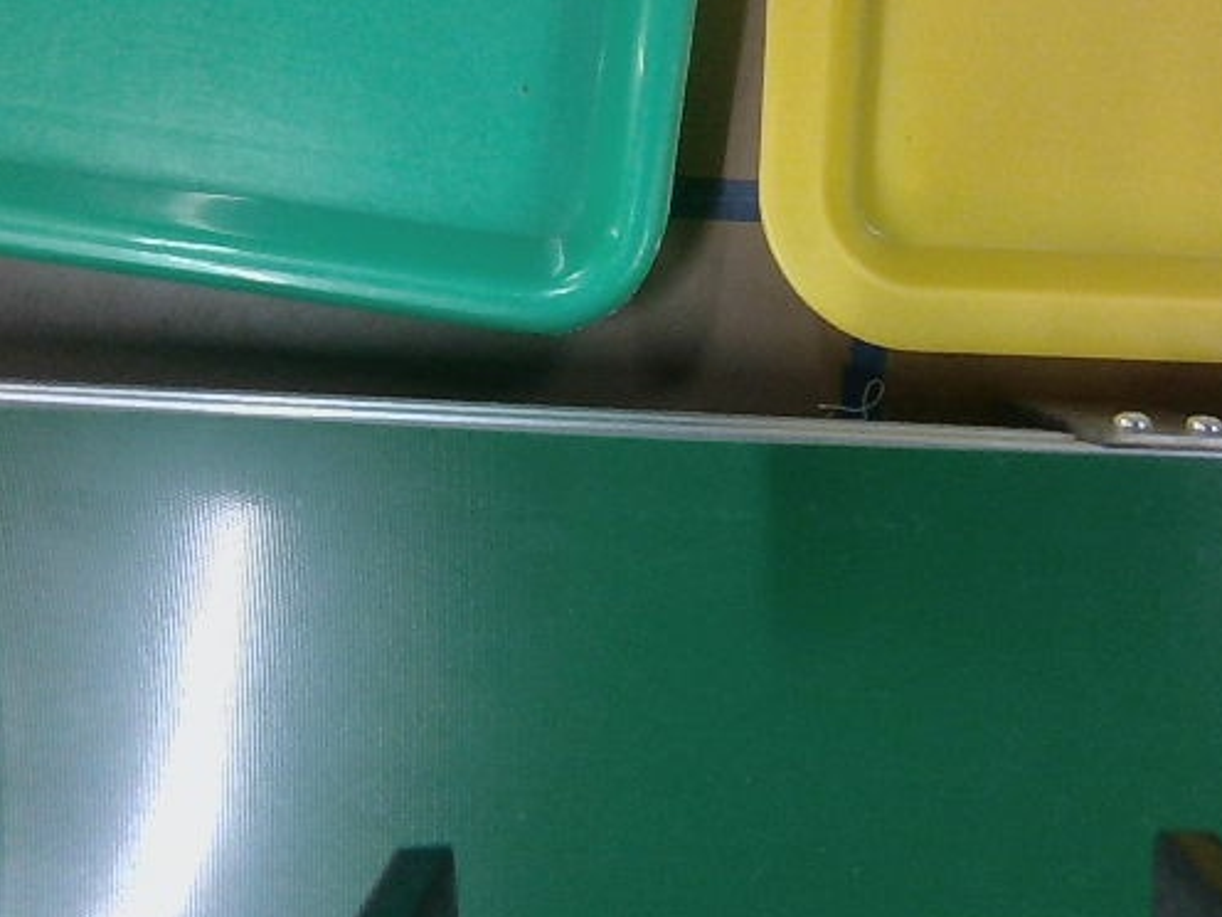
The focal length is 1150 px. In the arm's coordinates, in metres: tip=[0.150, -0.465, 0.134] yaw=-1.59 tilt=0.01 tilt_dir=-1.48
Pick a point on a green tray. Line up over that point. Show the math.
Green tray: pixel (321, 80)
Spot straight below the gripper: (769, 701)
Error right in the image: about -0.101 m
Error up in the image: about 0.135 m
Image right, in the arm's axes = (cos(yaw), sin(yaw)) = (cos(-1.59), sin(-1.59)) = (-0.019, -1.000)
Image up, in the arm's axes = (-sin(yaw), cos(yaw)) = (1.000, -0.019)
Move = error right * image right + error up * image up = -0.101 * (-0.019, -1.000) + 0.135 * (1.000, -0.019) = (0.137, 0.098) m
New position = tip + move = (0.150, -0.465) + (0.137, 0.098) = (0.287, -0.367) m
Length of the move = sqrt(0.137^2 + 0.098^2) = 0.168 m
Lined up to begin with (within 0.02 m)? 0.168 >= 0.02, so no
